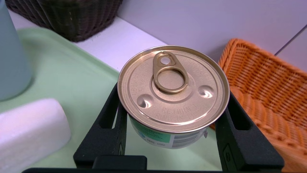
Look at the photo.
Estimate depth: the green label at [153, 137].
1) 4.4 cm 2) 9.2 cm 3) 3.0 cm 4) 6.3 cm
2) 9.2 cm
What's the straight distance from the spot at pixel [46, 97] over to the green label at [153, 137]?
1) 8.8 cm 2) 17.4 cm
2) 17.4 cm
how far away is the spot at pixel [182, 11] from the camera in this shot
1) 4.9 cm 2) 9.0 cm 3) 16.5 cm 4) 30.5 cm
4) 30.5 cm
I want the one farther from the camera, the spot at pixel [19, 34] or the spot at pixel [141, 13].
1) the spot at pixel [19, 34] 2) the spot at pixel [141, 13]
2) the spot at pixel [141, 13]
Of the spot at pixel [112, 49] and the spot at pixel [41, 88], which sits deeper in the scene?
1) the spot at pixel [112, 49] 2) the spot at pixel [41, 88]
1) the spot at pixel [112, 49]
What is the depth value of the spot at pixel [37, 69]?
1) 14.6 cm 2) 22.1 cm
2) 22.1 cm
If I'm looking through this camera, how far away is the spot at pixel [46, 97]?
1) 19.8 cm 2) 10.0 cm 3) 14.0 cm
1) 19.8 cm
